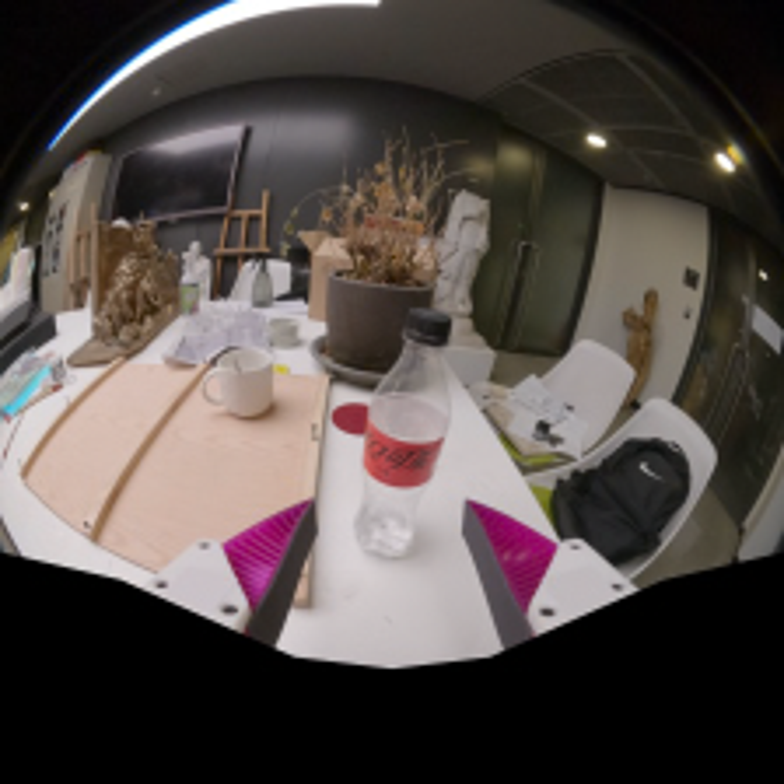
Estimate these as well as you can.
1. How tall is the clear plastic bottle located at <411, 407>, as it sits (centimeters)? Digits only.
23.8
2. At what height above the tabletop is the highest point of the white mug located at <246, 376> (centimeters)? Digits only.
8.7
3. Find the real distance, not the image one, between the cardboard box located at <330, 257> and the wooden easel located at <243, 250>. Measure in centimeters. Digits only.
179.4
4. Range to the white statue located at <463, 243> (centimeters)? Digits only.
209.4
